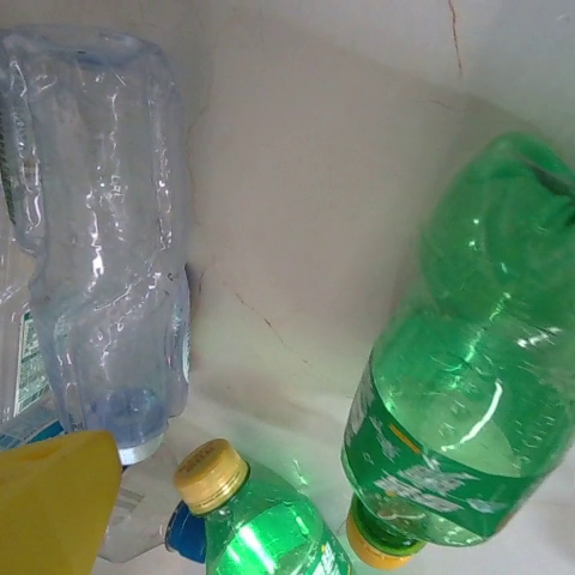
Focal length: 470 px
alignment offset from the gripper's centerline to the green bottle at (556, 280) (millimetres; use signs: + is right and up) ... [47, 26]
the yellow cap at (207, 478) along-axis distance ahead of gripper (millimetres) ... 74
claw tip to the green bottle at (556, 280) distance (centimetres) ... 6.0
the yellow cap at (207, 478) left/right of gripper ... left
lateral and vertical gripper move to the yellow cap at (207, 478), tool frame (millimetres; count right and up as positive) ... [-60, -92]
